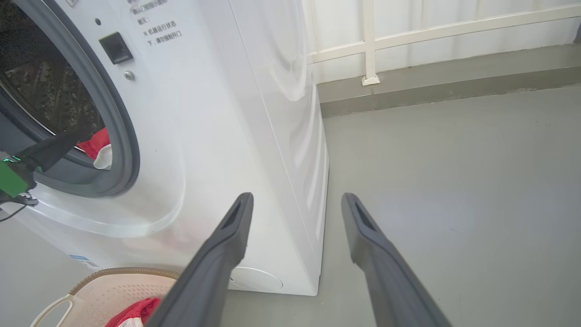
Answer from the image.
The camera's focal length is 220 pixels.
How much distance separates the camera from the surface at (387,23)? Round it. Say it as you would aloud.
Answer:
eighty centimetres
Could you tell me how far apart the surface at (91,285) and the surface at (209,26) really are? Round it. Say it as you would aloud.
Answer:
fifty-six centimetres
Quick one: depth of the surface at (166,189)? Round it. Say it as you would aloud.
Answer:
twenty-nine centimetres
does the surface at (91,285) sit further than 70 centimetres away from the lens
Answer yes or no.
Answer:
no
Estimate the distance that separates the surface at (179,73) and the surface at (471,129). Round it. Say it as you would aloud.
Answer:
eighty-three centimetres
distance camera the surface at (179,73)
Round it. Say it as you would aloud.
Answer:
seventeen centimetres
Quick one: how much further out is the surface at (471,129) than the surface at (195,23)? Round it. Say it as you would aloud.
Answer:
fifty-four centimetres
How far apart are the surface at (166,189) and the surface at (195,23) in real space, point to point? Round it. Say it as you would aloud.
Answer:
twenty-two centimetres
